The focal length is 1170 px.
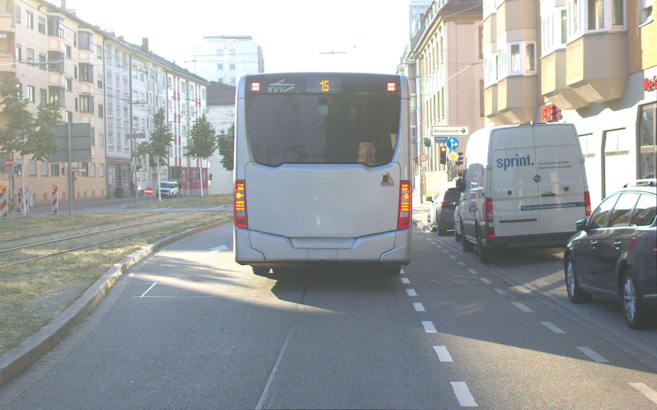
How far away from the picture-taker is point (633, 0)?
2983cm

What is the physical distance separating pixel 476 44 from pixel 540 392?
64411mm

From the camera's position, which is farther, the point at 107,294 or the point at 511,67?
the point at 511,67

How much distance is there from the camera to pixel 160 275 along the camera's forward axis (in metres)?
19.5

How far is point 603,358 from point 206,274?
10.2 m

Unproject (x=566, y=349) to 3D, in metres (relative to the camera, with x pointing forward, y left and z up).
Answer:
(11.04, -2.26, -1.39)

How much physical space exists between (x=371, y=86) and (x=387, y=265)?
8.23ft

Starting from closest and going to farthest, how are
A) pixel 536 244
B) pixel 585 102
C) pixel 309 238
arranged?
1. pixel 309 238
2. pixel 536 244
3. pixel 585 102

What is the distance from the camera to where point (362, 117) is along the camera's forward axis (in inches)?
634

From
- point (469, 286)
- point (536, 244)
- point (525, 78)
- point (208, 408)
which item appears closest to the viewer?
point (208, 408)

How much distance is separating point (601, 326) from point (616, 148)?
832 inches

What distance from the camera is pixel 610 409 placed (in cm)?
809

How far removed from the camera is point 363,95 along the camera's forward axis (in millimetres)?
16124

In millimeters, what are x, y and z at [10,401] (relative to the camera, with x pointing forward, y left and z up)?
(8248, 2222, -1405)

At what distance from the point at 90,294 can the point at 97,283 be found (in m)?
2.04

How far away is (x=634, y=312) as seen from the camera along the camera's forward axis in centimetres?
1193

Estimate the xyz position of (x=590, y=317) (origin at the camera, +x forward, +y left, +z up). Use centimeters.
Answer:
(1347, -303, -133)

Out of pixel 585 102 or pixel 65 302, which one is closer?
pixel 65 302

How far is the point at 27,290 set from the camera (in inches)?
609

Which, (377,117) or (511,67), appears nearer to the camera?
(377,117)

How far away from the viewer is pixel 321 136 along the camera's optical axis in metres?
16.1

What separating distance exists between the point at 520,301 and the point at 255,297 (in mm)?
3578

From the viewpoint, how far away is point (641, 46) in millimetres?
29570
